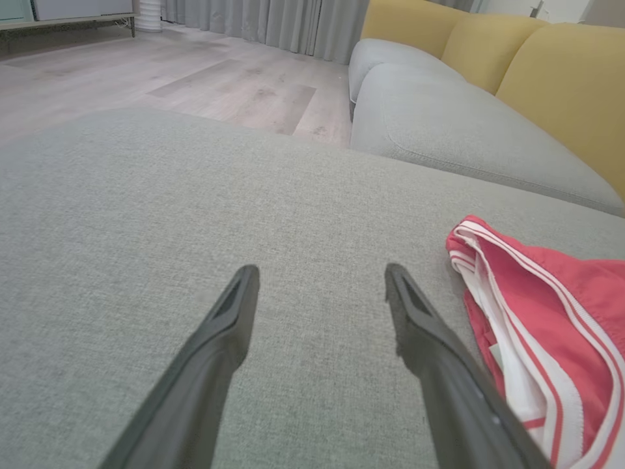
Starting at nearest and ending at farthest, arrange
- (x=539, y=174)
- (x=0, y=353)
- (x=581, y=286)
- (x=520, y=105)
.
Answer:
1. (x=0, y=353)
2. (x=581, y=286)
3. (x=539, y=174)
4. (x=520, y=105)

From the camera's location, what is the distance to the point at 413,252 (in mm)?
250

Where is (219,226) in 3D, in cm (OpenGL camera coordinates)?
(-6.9, 0.6, -23.9)

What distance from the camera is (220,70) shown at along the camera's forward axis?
2.162 meters

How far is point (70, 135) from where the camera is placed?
0.334 m

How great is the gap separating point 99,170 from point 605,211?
0.845 meters

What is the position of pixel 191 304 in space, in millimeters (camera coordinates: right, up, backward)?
(-70, -41, -184)

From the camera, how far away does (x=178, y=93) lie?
163.2 cm

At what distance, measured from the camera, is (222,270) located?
0.675 ft

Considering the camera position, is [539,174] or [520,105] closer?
[539,174]

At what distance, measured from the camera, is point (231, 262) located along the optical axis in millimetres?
212

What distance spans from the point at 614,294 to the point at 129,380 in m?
0.292

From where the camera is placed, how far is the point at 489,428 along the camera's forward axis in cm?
5.4

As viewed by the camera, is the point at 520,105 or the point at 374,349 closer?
the point at 374,349

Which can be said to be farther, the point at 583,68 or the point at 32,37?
the point at 32,37

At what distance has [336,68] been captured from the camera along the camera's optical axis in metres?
3.055

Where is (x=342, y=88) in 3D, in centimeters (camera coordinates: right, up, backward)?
(22.7, 108.5, -240.2)

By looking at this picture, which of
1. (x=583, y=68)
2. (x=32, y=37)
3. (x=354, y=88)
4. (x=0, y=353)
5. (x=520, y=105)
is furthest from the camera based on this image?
(x=32, y=37)

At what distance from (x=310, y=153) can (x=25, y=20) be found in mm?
2174

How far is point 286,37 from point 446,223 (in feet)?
12.079

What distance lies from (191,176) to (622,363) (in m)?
0.334

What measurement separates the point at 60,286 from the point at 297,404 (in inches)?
5.90

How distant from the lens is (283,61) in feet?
9.387
